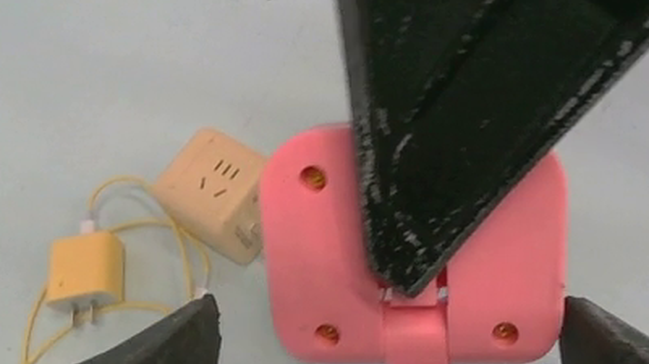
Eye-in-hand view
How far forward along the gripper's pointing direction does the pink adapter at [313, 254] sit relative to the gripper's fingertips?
about 0.2in

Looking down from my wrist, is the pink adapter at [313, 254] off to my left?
yep

